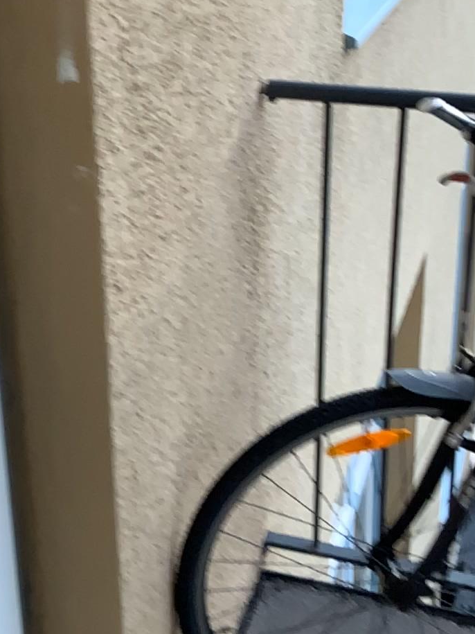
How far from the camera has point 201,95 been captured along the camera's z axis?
5.59ft

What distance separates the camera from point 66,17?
122 centimetres

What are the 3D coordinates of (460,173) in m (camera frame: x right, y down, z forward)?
(0.34, -0.22, 1.69)

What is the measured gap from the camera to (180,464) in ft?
6.05

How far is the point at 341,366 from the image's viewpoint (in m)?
3.17

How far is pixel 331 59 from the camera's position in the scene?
2.54 m

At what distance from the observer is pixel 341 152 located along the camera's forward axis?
10.5ft

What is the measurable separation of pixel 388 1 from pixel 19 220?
2.38m

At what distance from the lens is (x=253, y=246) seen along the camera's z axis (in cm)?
205

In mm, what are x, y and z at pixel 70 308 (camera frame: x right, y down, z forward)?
(-210, -10, 1393)

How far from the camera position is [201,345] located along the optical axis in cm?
186

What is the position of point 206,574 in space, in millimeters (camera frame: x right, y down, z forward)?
(-57, 448, 2007)

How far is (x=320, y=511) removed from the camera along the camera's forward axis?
297cm
